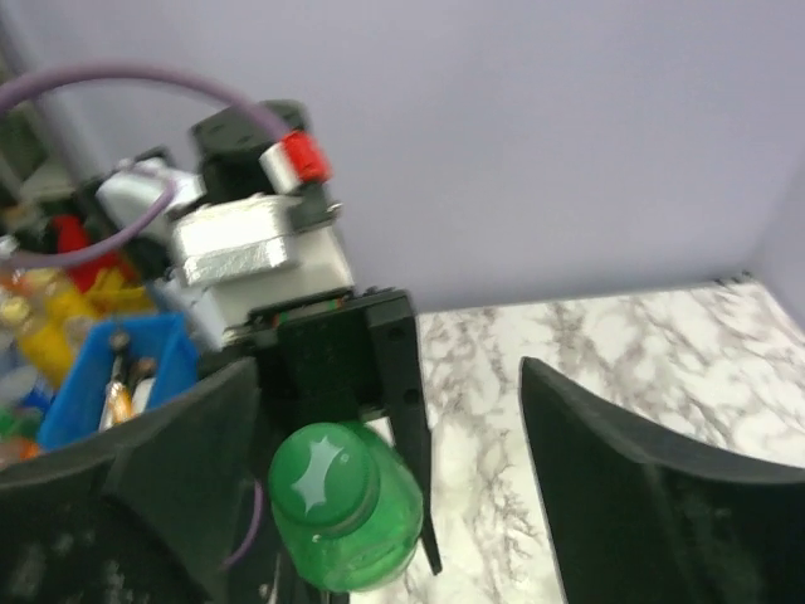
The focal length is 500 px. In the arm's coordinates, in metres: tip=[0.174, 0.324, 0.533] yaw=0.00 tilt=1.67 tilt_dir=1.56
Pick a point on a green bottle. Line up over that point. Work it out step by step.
Green bottle: pixel (345, 496)
Going straight down, the gripper lands at: (405, 468)
Offset right in the image ~ -0.014 m
Offset up in the image ~ -0.030 m
Image right, in the arm's axes = (cos(yaw), sin(yaw)) = (cos(0.00), sin(0.00)) = (1.000, 0.000)
Image up, in the arm's axes = (-sin(yaw), cos(yaw)) = (0.000, 1.000)
Move = offset right * image right + offset up * image up = -0.014 * (1.000, 0.000) + (-0.030) * (0.000, 1.000) = (-0.014, -0.030) m
Target = tip + move = (0.174, 0.324) + (-0.014, -0.030) = (0.160, 0.294) m
Distance to move = sqrt((-0.014)**2 + (-0.030)**2) = 0.033 m
Lined up already (within 0.02 m)? 0.033 >= 0.02, so no
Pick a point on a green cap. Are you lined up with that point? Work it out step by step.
Green cap: pixel (322, 475)
Going straight down, the gripper lands at: (405, 468)
Offset right in the image ~ -0.020 m
Offset up in the image ~ -0.025 m
Image right, in the arm's axes = (cos(yaw), sin(yaw)) = (cos(0.00), sin(0.00)) = (1.000, 0.000)
Image up, in the arm's axes = (-sin(yaw), cos(yaw)) = (0.000, 1.000)
Move = offset right * image right + offset up * image up = -0.020 * (1.000, 0.000) + (-0.025) * (0.000, 1.000) = (-0.020, -0.025) m
Target = tip + move = (0.174, 0.324) + (-0.020, -0.025) = (0.154, 0.299) m
Distance to move = sqrt((-0.020)**2 + (-0.025)**2) = 0.032 m
Lined up (within 0.02 m)? 0.032 >= 0.02, so no
